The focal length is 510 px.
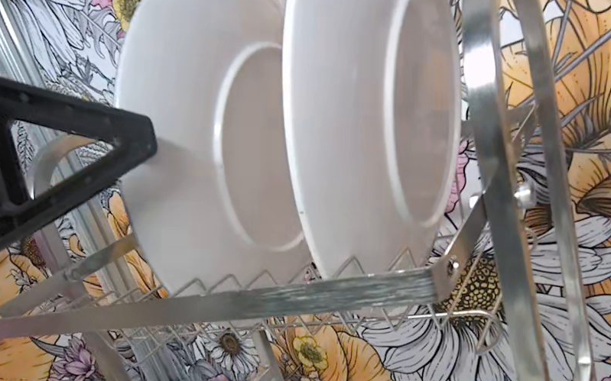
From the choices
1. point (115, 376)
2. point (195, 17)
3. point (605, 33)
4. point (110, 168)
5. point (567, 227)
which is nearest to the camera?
point (110, 168)

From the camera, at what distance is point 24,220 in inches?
8.01

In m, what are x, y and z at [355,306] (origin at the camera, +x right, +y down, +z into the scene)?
(0.017, 0.037, 0.169)

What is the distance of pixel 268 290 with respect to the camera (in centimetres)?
18.8

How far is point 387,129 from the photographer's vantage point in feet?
0.719

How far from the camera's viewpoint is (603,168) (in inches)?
19.31

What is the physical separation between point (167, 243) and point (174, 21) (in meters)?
0.100

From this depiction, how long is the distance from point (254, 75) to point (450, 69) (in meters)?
0.106

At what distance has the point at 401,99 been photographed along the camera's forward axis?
227 millimetres

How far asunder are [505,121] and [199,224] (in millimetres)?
154

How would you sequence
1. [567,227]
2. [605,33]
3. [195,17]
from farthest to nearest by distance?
[605,33]
[567,227]
[195,17]

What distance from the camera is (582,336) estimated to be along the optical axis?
35.6 centimetres

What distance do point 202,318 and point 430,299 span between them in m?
0.100

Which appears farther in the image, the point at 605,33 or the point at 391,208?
the point at 605,33

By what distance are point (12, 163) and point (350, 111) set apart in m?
0.136

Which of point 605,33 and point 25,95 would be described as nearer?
point 25,95

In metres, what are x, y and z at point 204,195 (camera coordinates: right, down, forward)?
(-0.050, 0.005, 0.269)

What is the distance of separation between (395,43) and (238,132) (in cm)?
10.0

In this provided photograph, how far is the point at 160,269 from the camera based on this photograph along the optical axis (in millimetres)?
260

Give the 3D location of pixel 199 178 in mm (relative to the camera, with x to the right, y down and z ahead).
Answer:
(-52, -3, 268)

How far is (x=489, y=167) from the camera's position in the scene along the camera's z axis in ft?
0.660

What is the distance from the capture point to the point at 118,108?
0.225m

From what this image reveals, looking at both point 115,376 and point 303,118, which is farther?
point 115,376
